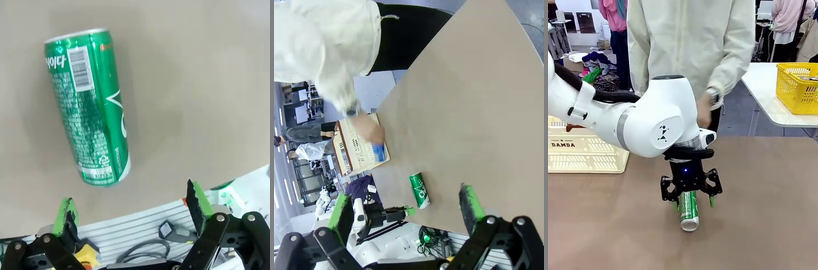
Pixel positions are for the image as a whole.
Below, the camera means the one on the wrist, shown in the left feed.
Seen from the camera, of pixel <235, 235> and the green can at <89, 107> the further one is the green can at <89, 107>.
Seen from the camera, pixel <183, 77> lies at a depth of 21.0 centimetres.
Taking depth into account, pixel <247, 55> and the green can at <89, 107> are 20.9 centimetres apart.
The depth of pixel <58, 176> is 21.9 centimetres.
